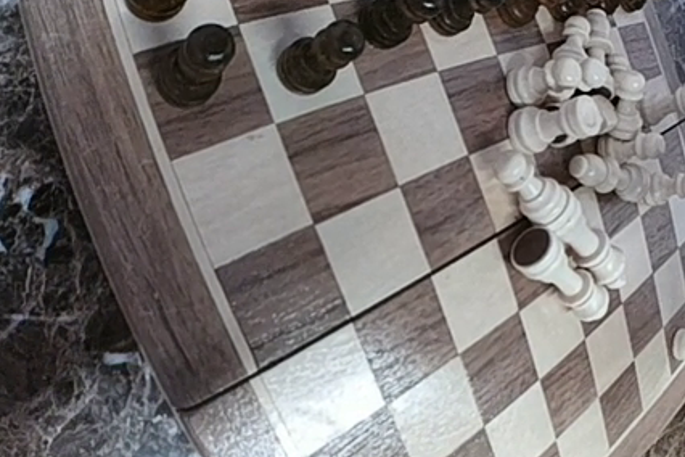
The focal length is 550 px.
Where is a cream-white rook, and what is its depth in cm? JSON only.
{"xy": [550, 203], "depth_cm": 18.0}
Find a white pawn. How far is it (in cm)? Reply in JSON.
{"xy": [539, 255], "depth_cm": 17.9}
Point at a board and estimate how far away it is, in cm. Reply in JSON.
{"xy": [303, 248], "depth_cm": 14.8}
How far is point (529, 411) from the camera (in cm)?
19.6
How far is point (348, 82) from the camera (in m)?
0.16
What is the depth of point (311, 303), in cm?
14.9
